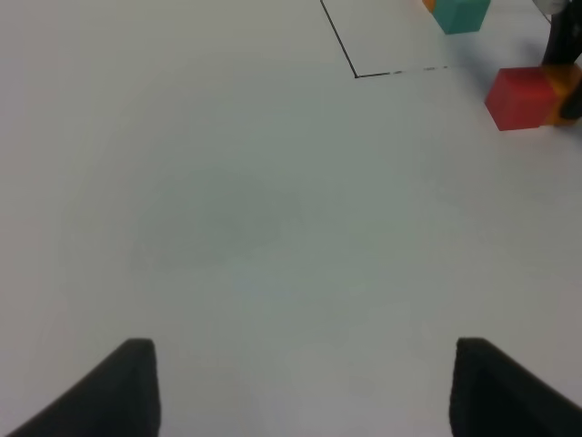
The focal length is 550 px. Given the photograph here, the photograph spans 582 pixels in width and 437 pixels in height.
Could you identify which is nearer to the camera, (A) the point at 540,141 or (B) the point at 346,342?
(B) the point at 346,342

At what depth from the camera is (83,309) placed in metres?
0.367

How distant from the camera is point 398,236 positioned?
16.59 inches

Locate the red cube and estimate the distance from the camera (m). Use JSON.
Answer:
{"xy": [521, 96], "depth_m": 0.468}

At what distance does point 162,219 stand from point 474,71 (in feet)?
1.101

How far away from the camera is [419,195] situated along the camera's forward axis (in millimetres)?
447

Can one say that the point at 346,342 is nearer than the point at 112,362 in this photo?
No

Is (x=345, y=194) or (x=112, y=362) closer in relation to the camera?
(x=112, y=362)

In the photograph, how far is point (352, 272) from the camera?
0.399 metres

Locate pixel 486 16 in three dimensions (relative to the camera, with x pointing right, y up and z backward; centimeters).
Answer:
(20.5, 22.0, -59.9)

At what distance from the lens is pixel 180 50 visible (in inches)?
21.20

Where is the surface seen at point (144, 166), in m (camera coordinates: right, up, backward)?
(-0.123, 0.045, -0.448)

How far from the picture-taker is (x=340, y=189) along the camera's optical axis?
445 mm

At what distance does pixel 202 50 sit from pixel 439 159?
9.91 inches

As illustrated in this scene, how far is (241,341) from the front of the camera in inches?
14.24

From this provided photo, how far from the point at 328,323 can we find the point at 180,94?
258 mm

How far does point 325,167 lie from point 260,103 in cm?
9.5

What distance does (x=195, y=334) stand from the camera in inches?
14.27
